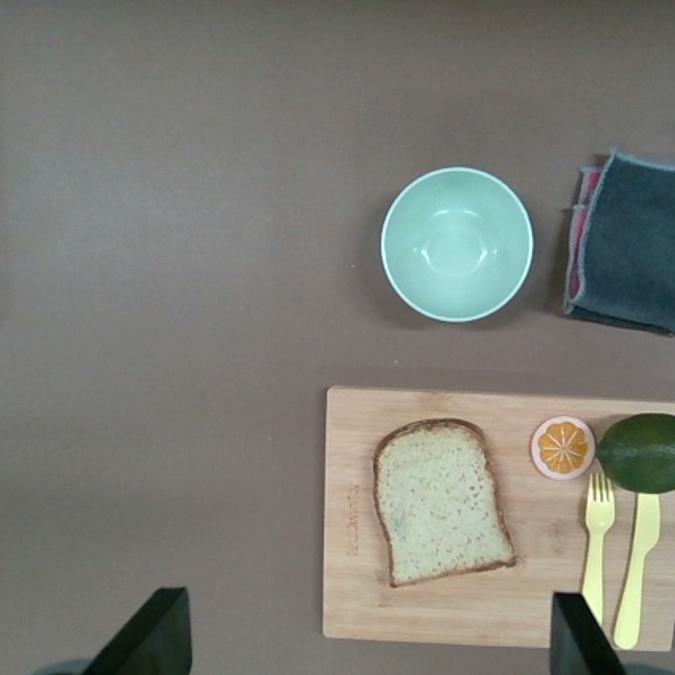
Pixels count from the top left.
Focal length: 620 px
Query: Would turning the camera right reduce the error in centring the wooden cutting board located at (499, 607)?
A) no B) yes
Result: B
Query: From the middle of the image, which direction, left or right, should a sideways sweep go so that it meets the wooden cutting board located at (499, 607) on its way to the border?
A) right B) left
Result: A
